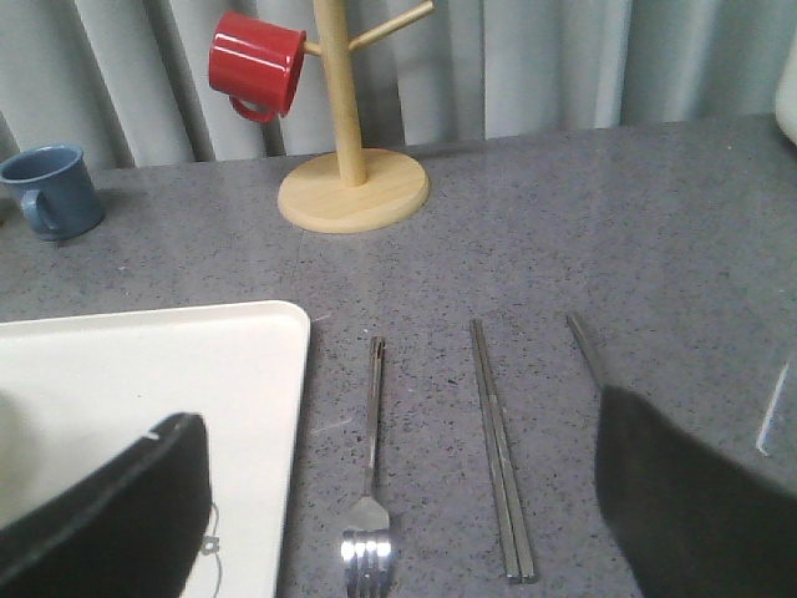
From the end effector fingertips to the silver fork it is 224 millimeters.
